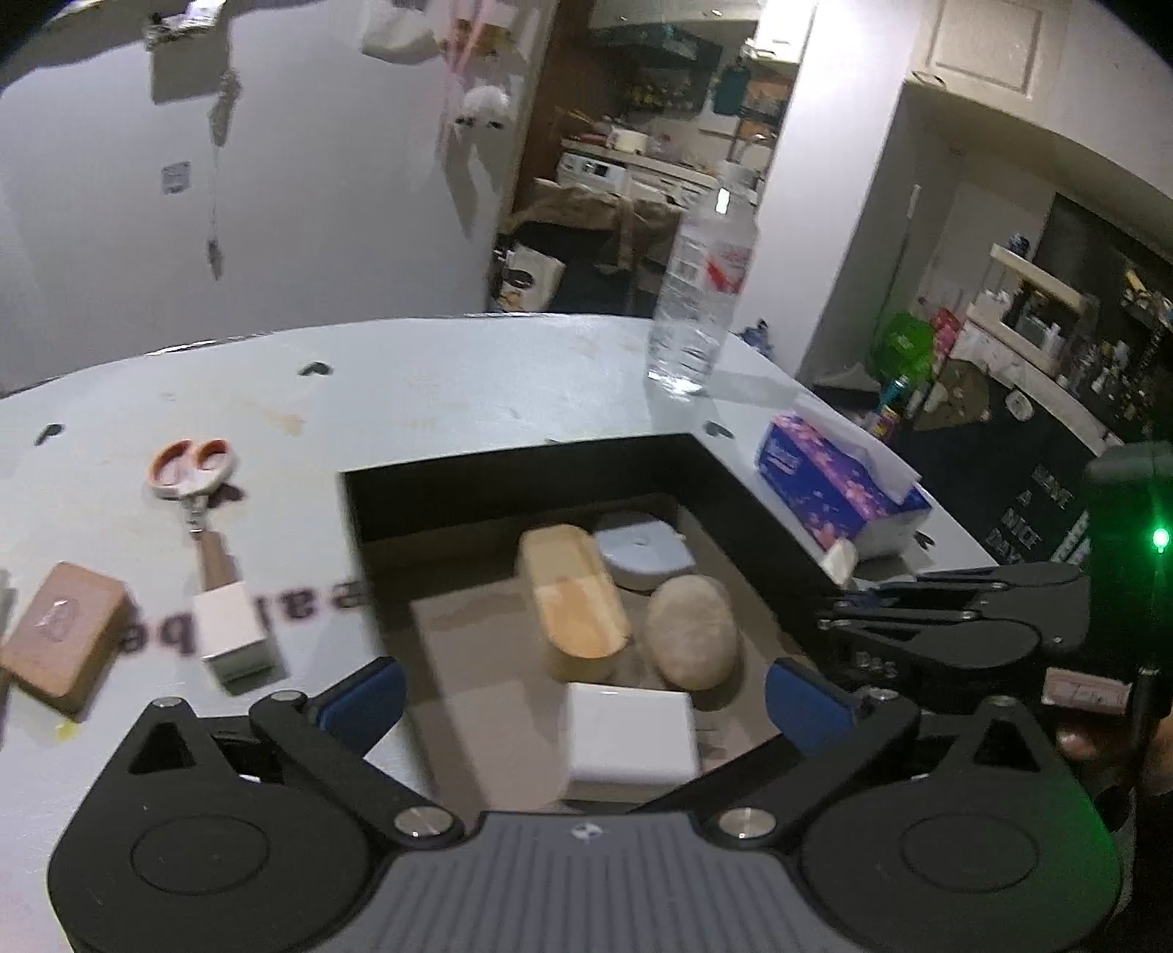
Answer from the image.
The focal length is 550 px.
Horizontal move in the image needed to bring the black box at 514,470 to the small white box at 233,636: left.
For the small white box at 233,636 to get to the smooth stone, it must be dragged across the image to the right.
The horizontal direction the small white box at 233,636 must move in the image to reach the wooden oval case at 576,609 is right.
The smooth stone is the target; the vertical direction the black box at 514,470 needs to travel in the image is down.
To get the white square block at 631,734 to the position of the black box at 514,470, move it in camera terms 5.3 cm left, 11.0 cm up and 6.5 cm forward.
Distance to the camera of the grey round case at 646,554, compared with the small white box at 233,636: farther.
the on-screen vertical direction for getting the grey round case at 646,554 to the white square block at 631,734 is down
The small white box at 233,636 is the target; the vertical direction the black box at 514,470 needs to travel in the image is down.
